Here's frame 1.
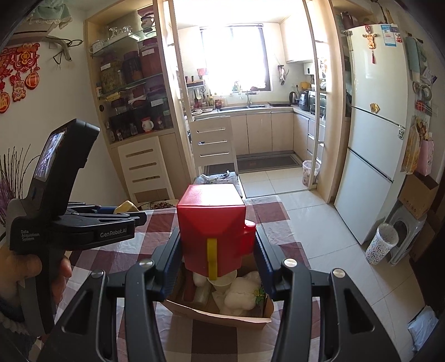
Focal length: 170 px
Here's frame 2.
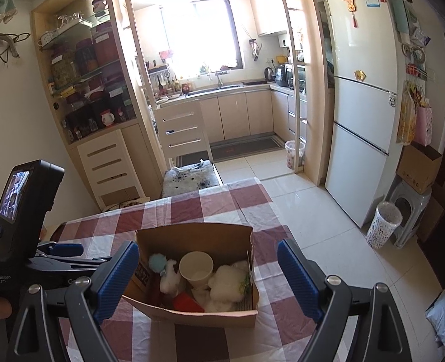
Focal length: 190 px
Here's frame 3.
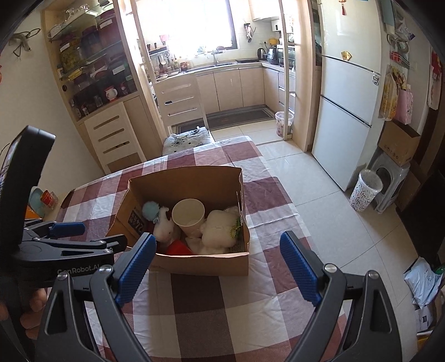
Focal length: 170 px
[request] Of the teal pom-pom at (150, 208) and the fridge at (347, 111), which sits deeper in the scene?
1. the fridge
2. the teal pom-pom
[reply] 1.
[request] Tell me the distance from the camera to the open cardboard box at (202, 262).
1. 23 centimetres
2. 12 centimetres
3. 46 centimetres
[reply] 1.
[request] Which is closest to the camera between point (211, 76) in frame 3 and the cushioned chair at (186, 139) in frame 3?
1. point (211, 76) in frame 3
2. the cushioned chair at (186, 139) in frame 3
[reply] 2.
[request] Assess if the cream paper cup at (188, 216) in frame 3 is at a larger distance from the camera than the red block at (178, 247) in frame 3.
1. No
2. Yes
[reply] 2.
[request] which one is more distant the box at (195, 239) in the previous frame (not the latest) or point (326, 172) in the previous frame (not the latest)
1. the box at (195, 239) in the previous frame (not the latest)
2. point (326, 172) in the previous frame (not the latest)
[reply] 2.
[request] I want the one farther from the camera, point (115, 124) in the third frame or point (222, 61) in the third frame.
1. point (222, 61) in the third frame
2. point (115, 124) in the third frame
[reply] 1.
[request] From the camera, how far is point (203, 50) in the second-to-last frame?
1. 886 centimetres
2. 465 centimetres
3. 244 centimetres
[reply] 3.
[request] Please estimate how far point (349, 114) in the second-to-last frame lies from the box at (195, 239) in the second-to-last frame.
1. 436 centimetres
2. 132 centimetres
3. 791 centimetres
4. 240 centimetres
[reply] 2.
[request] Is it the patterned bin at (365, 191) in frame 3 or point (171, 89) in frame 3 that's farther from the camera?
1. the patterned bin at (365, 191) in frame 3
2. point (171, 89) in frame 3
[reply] 2.
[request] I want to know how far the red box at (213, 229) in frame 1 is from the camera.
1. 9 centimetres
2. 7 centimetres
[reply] 1.
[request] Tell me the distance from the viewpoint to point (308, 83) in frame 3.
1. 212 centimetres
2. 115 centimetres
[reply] 2.
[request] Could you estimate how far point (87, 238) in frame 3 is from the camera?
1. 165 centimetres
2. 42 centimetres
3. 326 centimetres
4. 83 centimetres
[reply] 2.
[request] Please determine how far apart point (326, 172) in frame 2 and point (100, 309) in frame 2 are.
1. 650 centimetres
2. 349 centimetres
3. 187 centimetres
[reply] 3.
